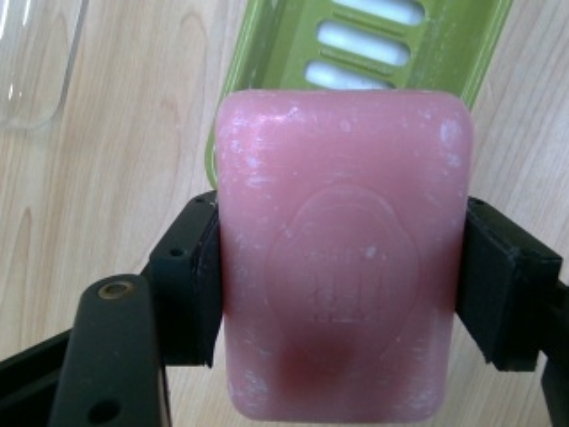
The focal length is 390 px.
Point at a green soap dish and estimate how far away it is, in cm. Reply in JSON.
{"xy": [379, 54], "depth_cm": 16.9}
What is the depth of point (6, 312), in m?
0.209
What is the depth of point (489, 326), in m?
0.074
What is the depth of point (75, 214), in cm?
19.9
